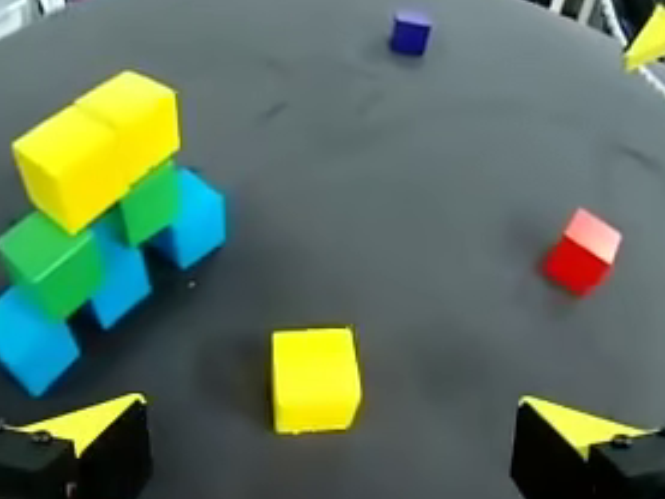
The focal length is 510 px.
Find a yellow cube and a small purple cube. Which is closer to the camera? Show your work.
Yellow cube: pixel (315, 370), depth: about 17.7 cm
Small purple cube: pixel (411, 27), depth: about 41.6 cm
Compare the depths: 17.7 < 41.6
Closer to the camera: yellow cube
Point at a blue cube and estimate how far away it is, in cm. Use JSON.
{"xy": [32, 346], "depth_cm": 16.6}
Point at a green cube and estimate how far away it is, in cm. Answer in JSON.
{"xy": [54, 262], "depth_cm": 16.1}
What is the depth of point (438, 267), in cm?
26.0
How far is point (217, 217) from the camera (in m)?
0.237
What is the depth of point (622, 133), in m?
0.394
